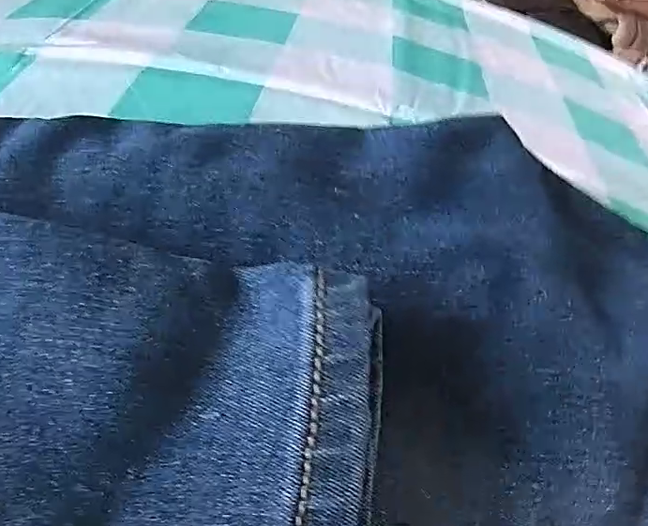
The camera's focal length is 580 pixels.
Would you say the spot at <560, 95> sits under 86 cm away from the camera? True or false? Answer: True.
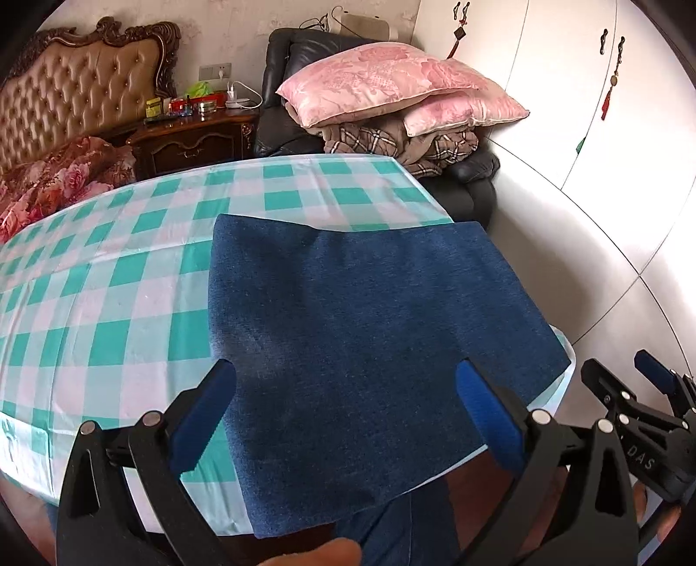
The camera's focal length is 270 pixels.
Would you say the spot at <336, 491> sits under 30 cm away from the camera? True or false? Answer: True.
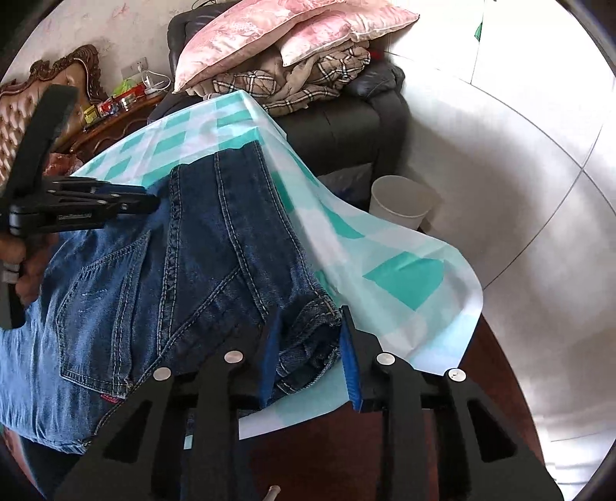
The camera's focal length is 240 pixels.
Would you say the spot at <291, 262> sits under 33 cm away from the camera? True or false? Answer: True.
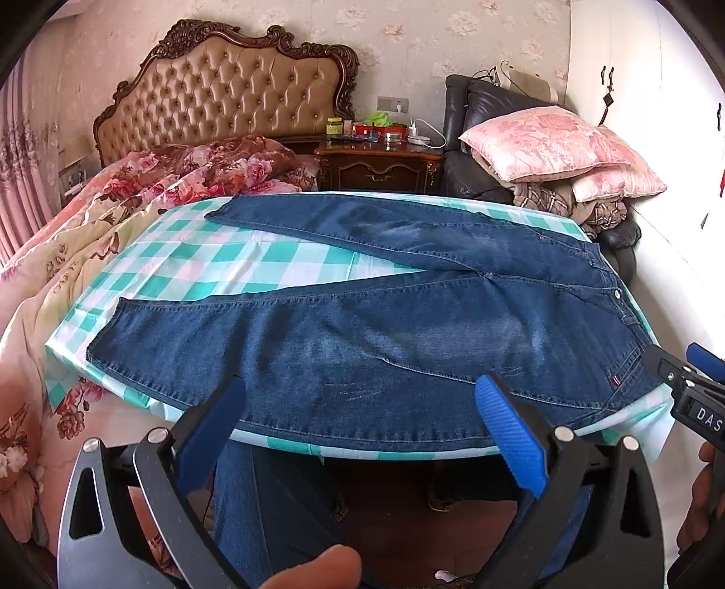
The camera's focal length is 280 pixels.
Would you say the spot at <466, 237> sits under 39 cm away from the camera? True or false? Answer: False.
